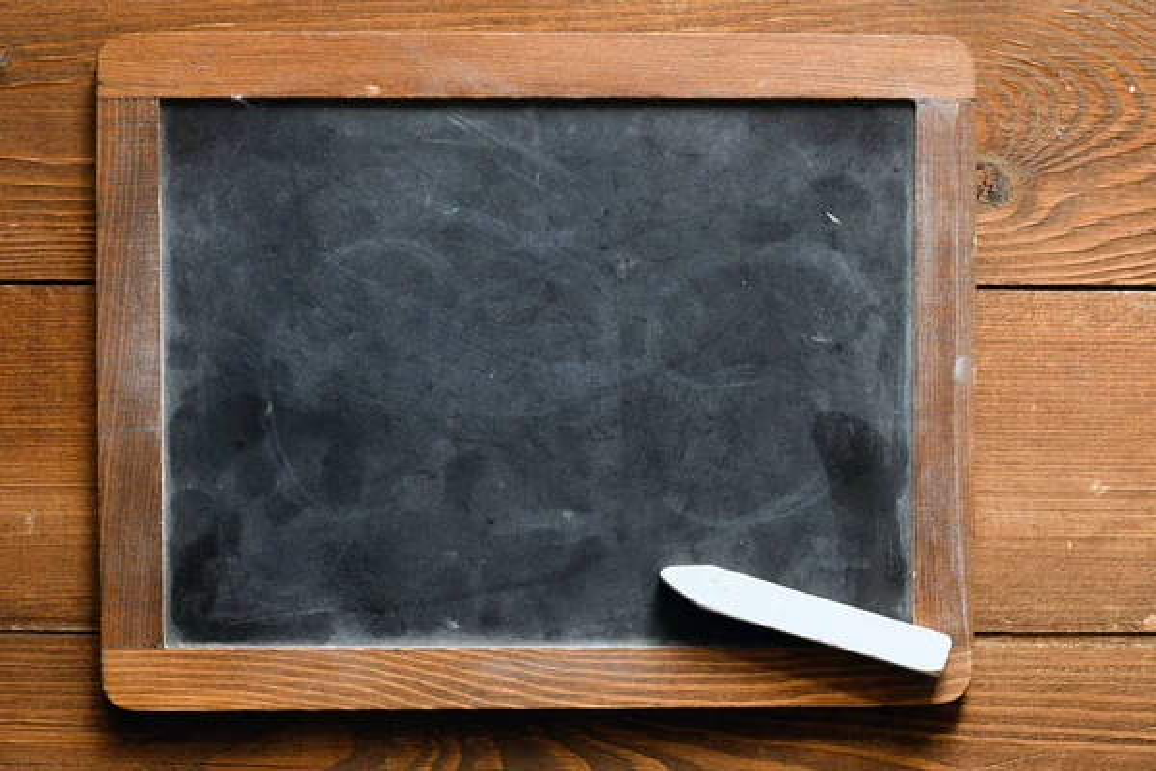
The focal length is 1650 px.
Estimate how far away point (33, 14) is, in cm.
46.3
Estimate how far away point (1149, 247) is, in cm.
46.8
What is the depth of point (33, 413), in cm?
46.5
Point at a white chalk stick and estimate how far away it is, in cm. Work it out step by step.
Position in the image: (812, 615)
Opposite edges: (661, 573), (946, 658)
Span in the image = sqrt((946 - 661)^2 + (658 - 573)^2) = 297 px
Actual span ≈ 8.1 cm
Depth = focal length * actual span / span in the image = 1650 * 8.1 / 297 = 45.0 cm
